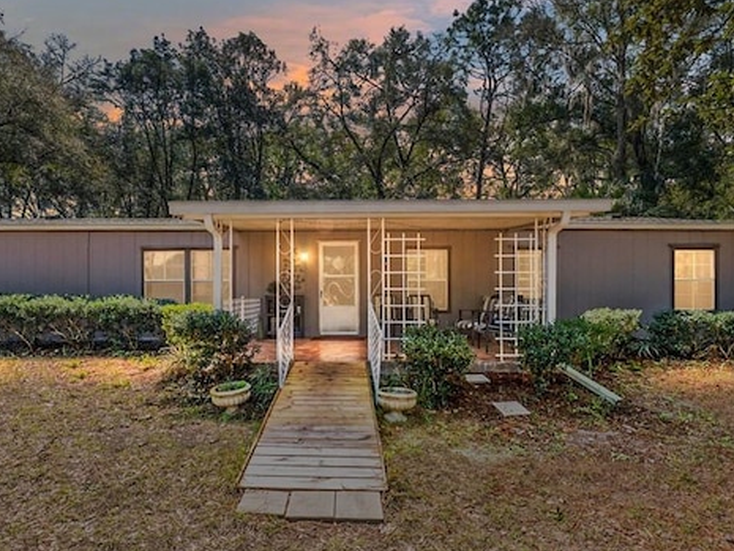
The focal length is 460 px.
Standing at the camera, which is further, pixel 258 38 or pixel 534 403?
pixel 258 38

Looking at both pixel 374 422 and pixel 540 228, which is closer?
pixel 374 422

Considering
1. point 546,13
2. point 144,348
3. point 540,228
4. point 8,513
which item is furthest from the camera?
point 546,13

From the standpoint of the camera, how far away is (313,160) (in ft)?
69.2

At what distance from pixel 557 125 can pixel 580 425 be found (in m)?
15.3

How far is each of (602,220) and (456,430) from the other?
677cm

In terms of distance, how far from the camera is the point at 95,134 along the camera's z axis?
20.3 metres

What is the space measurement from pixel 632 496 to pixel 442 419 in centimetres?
223

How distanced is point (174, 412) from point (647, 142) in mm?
17908

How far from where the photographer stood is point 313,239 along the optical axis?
9.93 meters

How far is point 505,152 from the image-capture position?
63.5 ft

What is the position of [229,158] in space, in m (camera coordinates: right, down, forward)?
(-6.19, -5.22, 20.72)

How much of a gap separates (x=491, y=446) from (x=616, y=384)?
3446 millimetres

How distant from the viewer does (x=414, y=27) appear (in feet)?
60.6

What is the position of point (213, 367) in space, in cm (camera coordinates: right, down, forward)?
(-222, 133, 658)

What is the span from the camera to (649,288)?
33.1 ft

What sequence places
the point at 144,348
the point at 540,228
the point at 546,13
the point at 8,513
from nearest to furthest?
the point at 8,513
the point at 540,228
the point at 144,348
the point at 546,13

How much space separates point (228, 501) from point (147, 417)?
2574 millimetres

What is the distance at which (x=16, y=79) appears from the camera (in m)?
14.6

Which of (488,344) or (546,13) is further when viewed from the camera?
(546,13)

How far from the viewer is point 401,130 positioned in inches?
765

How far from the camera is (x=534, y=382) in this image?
688 cm

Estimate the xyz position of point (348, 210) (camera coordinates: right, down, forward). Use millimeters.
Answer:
(-284, -927, 6714)
